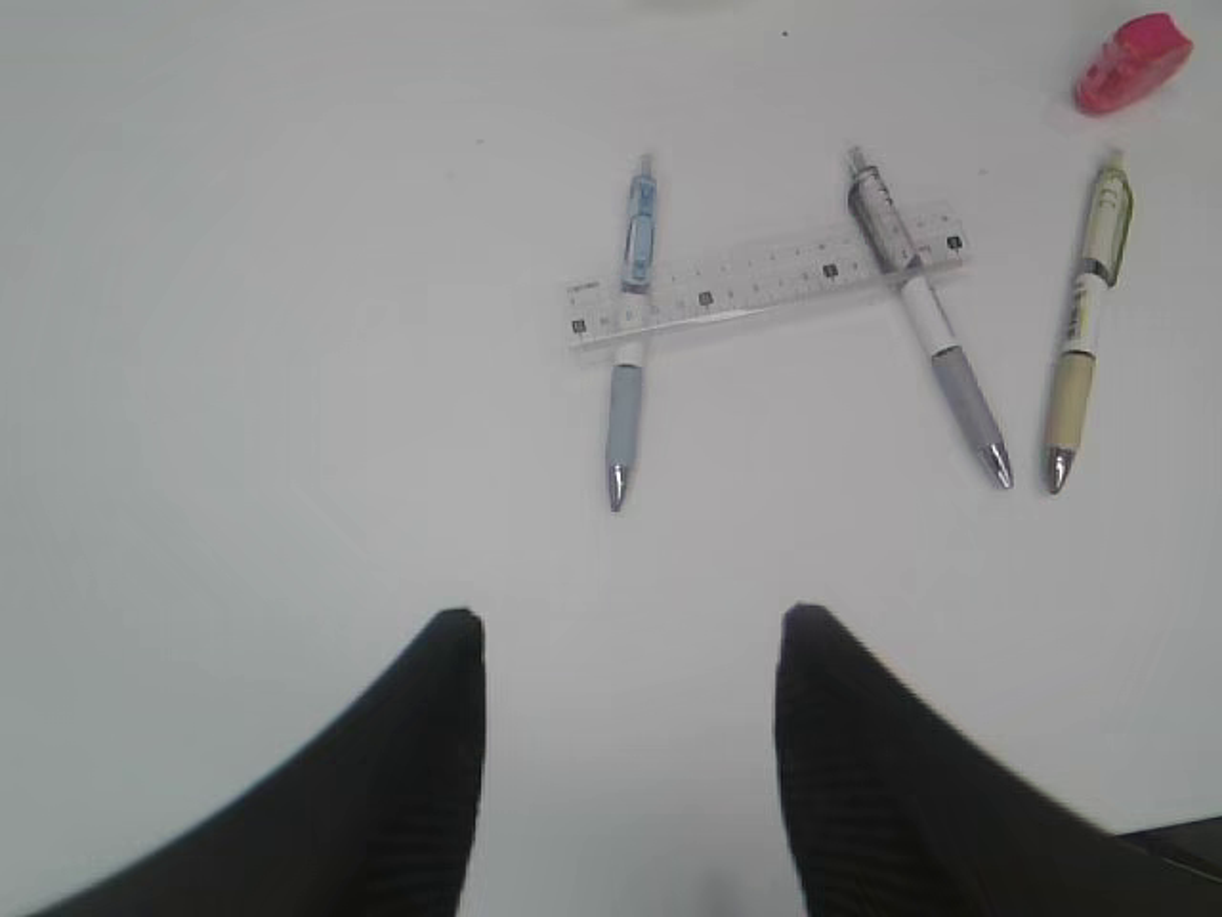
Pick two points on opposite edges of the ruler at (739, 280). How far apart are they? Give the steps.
True span: about 15.8 cm
Edge pixels: (566, 317), (962, 234)
Span in the image = sqrt((962 - 566)^2 + (317 - 234)^2) = 405 px
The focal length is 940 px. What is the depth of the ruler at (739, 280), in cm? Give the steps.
Distance from the camera = focal length * true span / span in the image = 940 * 15.8 / 405 = 36.7 cm
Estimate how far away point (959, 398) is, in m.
0.35
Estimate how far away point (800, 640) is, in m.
0.11
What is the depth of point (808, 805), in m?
0.10
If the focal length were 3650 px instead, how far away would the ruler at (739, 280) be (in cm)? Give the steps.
Distance from the camera = focal length * true span / span in the image = 3650 * 15.8 / 405 = 142.4 cm
